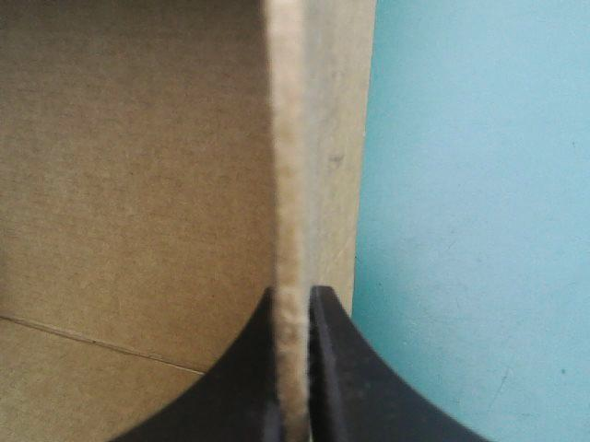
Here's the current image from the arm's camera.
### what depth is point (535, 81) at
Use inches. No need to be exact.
Point (535, 81) lies at roughly 15 in from the camera.

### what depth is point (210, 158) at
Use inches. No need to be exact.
From the viewpoint of this photo, point (210, 158) is 8 in away.

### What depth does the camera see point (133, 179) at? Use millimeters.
From the lens, point (133, 179) is about 204 mm away.

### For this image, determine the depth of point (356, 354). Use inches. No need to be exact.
The range from the camera to point (356, 354) is 3 in.

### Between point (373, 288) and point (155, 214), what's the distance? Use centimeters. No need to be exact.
The straight-line distance between point (373, 288) and point (155, 214) is 20 cm.

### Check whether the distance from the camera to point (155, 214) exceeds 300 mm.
no

